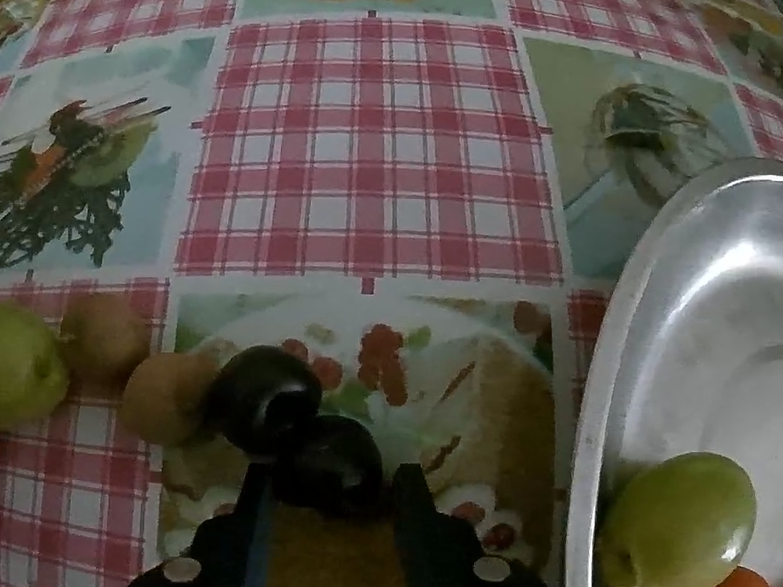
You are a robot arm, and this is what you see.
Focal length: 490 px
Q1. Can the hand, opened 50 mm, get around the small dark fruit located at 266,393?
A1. Yes.

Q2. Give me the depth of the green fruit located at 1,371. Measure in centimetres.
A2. 11.3 cm.

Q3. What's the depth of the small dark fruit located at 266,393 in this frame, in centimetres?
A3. 11.3 cm.

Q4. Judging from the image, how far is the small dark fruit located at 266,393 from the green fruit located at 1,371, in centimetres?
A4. 7.5 cm.

